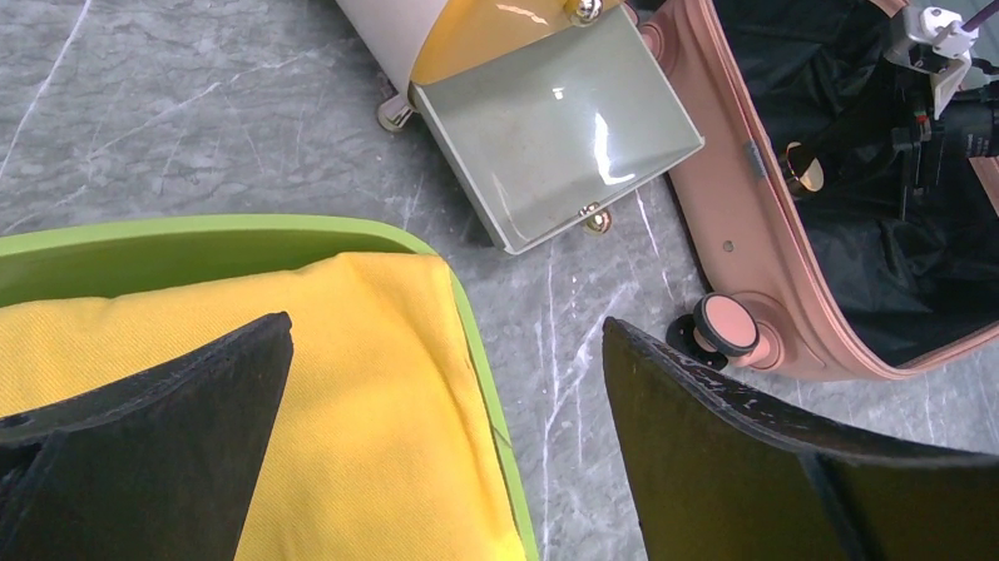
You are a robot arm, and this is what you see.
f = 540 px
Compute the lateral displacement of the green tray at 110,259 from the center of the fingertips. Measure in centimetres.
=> That's 15.3 cm to the left.
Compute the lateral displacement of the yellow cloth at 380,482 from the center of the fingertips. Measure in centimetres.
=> That's 3.3 cm to the left.
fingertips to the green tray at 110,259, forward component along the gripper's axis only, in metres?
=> The green tray at 110,259 is 0.070 m ahead.
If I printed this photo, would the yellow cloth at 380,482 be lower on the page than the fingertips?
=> Yes.
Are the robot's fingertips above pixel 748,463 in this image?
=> Yes.
